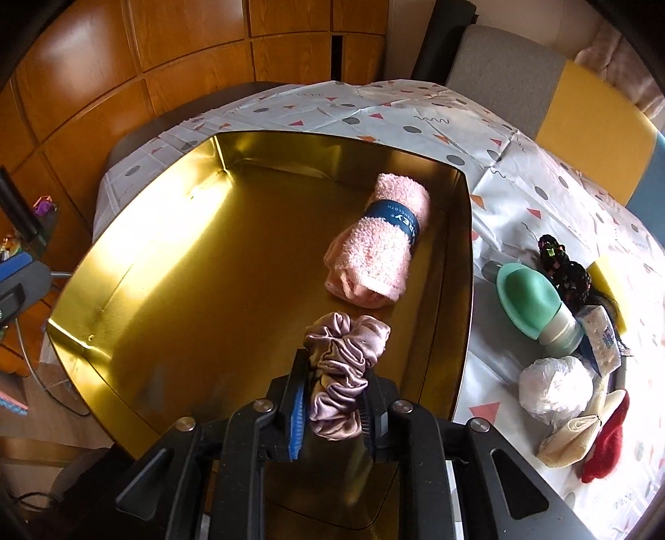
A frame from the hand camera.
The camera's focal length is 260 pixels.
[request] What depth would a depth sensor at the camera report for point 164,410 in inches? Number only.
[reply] 5.2
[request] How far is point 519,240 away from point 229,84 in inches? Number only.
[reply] 37.9
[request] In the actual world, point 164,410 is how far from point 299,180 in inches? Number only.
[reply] 9.6
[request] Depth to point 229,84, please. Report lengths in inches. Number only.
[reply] 24.6
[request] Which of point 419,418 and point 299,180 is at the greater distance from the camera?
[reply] point 299,180
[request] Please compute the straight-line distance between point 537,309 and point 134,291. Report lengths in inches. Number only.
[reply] 13.0
